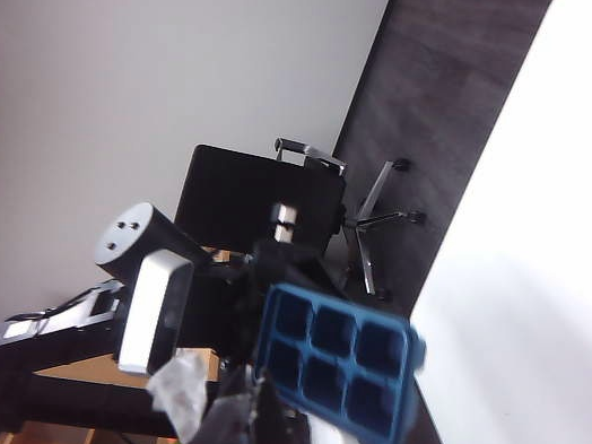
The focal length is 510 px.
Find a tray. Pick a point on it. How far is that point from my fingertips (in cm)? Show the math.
Where the fingertips would meet: at (252, 376), depth ≈ 9.6 cm
Tray: at (339, 360), depth ≈ 29.3 cm
Forward = object depth - fingertip depth = 29.3 - 9.6 = 19.7 cm
Right of the fingertips ≈ 3.1 cm
Down from the fingertips ≈ 6.7 cm
Total distance = sqrt(forward^2 + right^2 + down^2) = sqrt(19.7^2 + 3.1^2 + 6.7^2) = 21.0 cm
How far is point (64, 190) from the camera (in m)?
3.560
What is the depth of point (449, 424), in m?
0.502
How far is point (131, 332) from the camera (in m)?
0.312
